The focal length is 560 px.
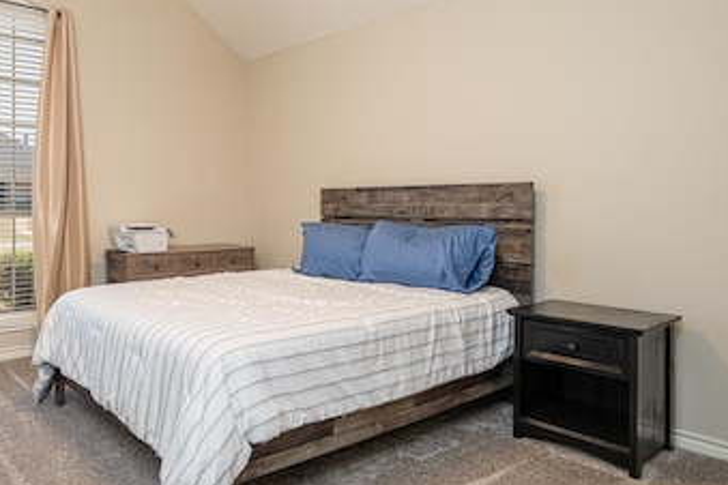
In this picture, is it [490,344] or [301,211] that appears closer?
[490,344]

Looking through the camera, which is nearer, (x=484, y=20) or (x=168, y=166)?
(x=484, y=20)

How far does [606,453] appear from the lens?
2800mm

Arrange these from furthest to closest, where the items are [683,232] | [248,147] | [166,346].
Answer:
[248,147]
[683,232]
[166,346]

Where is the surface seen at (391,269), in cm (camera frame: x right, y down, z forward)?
(13, 15, 351)

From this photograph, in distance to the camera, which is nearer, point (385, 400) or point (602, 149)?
point (385, 400)

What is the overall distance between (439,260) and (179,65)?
9.79ft

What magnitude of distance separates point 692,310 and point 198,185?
3659 mm

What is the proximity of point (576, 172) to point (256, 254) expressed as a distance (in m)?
2.91

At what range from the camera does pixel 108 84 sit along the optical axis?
4.22 m

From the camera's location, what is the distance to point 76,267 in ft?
13.0

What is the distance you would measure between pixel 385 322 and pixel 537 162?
59.6 inches

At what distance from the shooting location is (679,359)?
10.1ft

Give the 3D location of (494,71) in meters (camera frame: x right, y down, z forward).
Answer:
(0.77, -1.06, 3.59)

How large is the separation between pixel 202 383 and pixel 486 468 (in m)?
1.39

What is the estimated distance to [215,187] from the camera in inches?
200

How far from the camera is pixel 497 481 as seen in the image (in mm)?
2562

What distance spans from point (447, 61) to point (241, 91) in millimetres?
2275

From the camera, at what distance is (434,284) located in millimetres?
3344

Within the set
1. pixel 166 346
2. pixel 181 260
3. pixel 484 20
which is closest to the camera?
pixel 166 346

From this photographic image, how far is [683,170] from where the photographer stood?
2985 millimetres

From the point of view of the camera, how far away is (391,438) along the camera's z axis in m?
2.92

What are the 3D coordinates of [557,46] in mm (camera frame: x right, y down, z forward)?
(1041, -1115, 3333)
